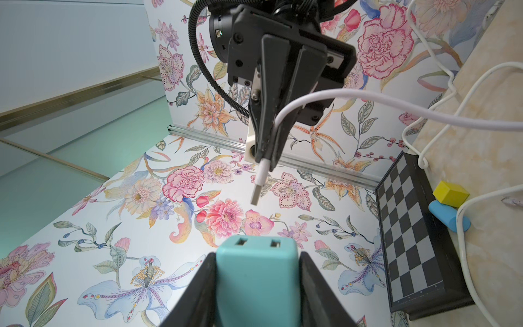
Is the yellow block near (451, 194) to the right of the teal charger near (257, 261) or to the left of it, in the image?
Right
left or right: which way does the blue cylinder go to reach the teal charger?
Left
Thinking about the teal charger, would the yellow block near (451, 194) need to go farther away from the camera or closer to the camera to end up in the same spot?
Closer
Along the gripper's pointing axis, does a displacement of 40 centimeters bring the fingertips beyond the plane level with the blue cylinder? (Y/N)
Y
